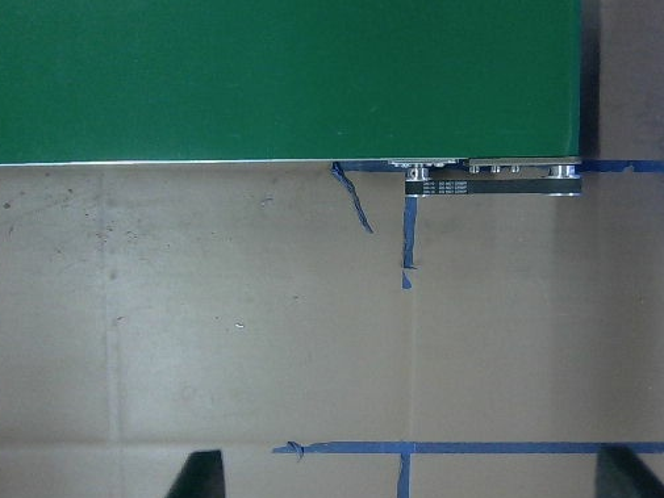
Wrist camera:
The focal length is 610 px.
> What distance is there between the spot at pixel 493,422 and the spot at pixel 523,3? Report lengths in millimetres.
I get 334 millimetres.
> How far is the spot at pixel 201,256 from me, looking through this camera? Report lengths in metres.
Maybe 0.512 metres.
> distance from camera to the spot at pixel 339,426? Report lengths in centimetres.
I'd say 52.3 centimetres.
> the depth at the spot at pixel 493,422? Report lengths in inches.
About 20.4 inches from the camera.
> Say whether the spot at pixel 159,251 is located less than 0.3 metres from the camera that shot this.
no
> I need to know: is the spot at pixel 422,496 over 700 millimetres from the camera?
no
